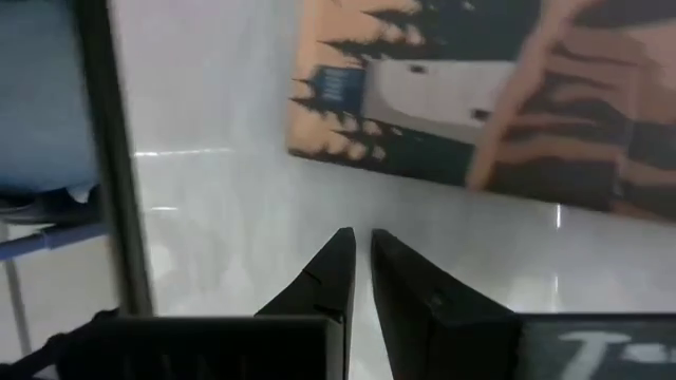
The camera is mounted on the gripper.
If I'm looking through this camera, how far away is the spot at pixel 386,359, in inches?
It's about 5 in away.
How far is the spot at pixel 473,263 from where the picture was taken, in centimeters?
Maybe 12 cm.
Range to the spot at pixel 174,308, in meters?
The camera is 0.16 m from the spot at pixel 174,308.
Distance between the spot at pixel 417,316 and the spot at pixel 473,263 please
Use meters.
My estimate is 0.06 m.
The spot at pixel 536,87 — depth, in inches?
4 in, roughly.
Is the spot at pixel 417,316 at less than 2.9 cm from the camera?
No
